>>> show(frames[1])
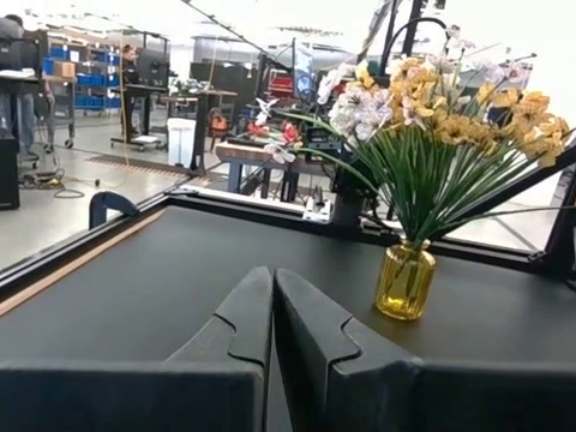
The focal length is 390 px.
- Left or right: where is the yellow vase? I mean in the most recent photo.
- right
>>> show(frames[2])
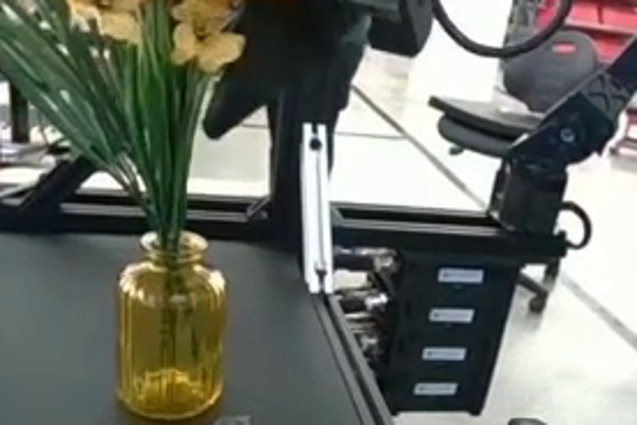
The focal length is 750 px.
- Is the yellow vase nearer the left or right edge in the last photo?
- left
